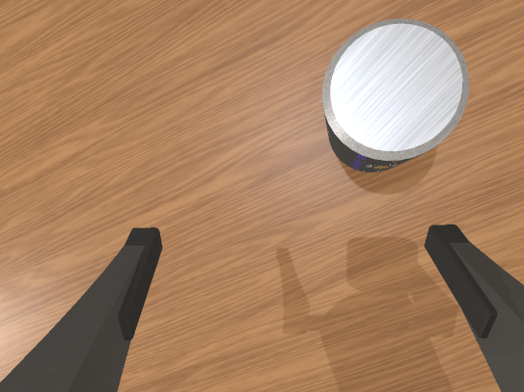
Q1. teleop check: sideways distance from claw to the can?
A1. 52 mm to the right

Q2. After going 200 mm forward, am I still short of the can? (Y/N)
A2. N

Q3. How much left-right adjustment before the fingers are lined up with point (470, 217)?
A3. 147 mm to the right

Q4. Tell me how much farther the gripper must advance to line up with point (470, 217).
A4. 150 mm

